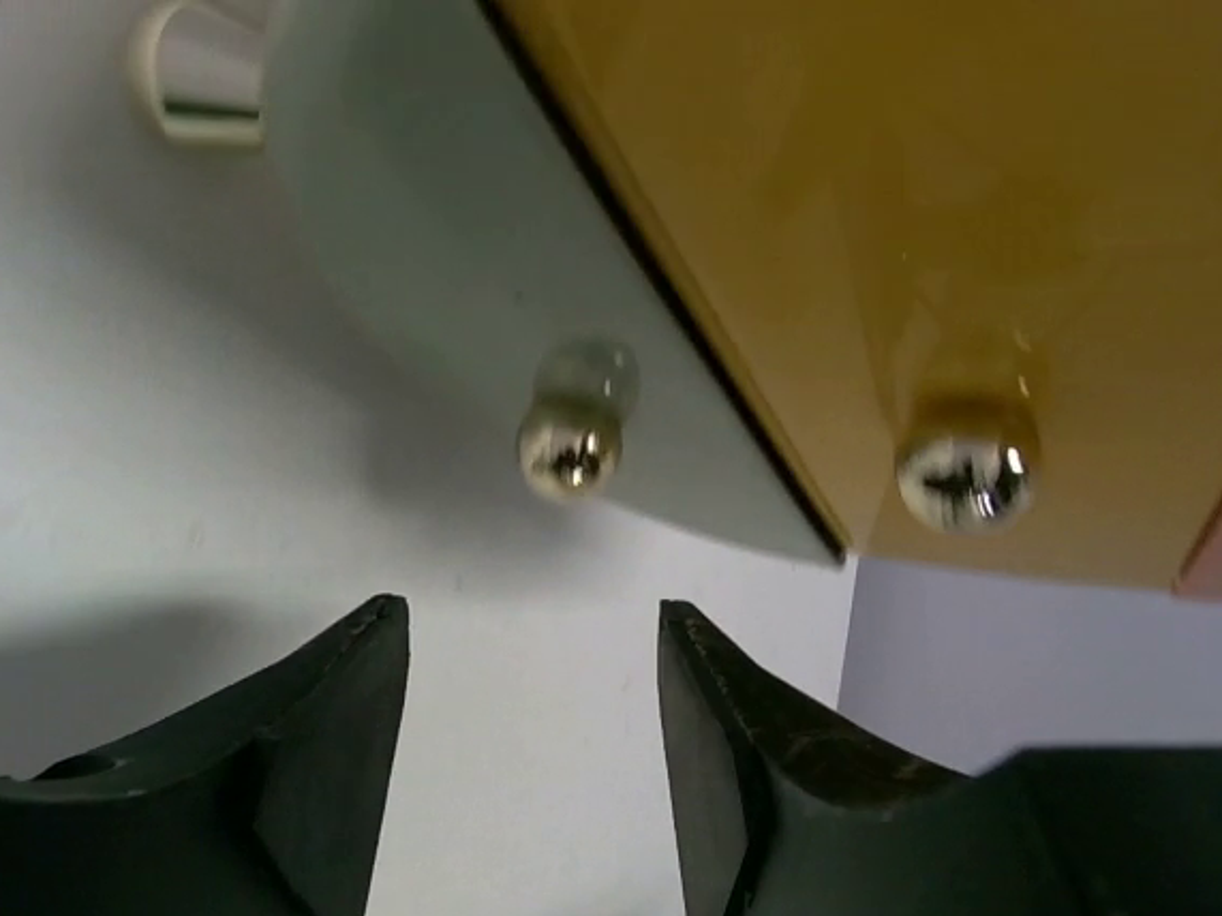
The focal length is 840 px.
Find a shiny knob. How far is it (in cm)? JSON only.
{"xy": [968, 459], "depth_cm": 13.6}
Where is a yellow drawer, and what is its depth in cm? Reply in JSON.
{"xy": [906, 204], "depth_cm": 10.0}
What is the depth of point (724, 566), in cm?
42.7
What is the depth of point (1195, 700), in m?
0.616
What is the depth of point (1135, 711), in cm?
63.4
